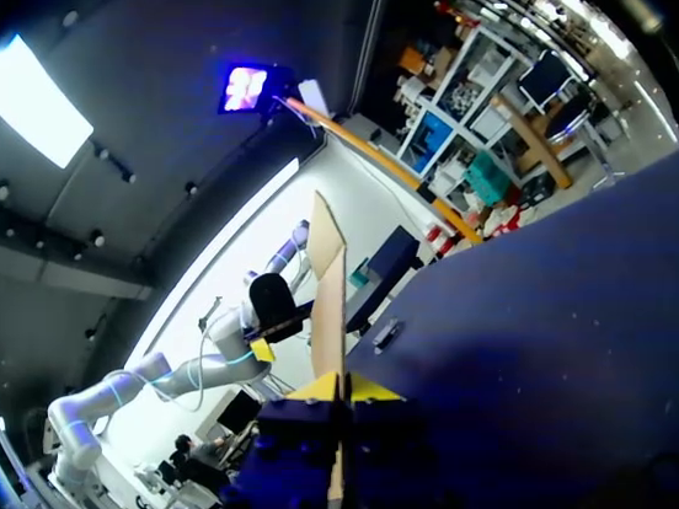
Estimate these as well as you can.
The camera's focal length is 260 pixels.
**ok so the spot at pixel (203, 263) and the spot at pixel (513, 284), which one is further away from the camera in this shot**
the spot at pixel (203, 263)

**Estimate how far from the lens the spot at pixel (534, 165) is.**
approx. 6.4 ft

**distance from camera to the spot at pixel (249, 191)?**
approx. 11.2 ft

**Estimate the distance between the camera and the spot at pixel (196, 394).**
approx. 8.9 ft

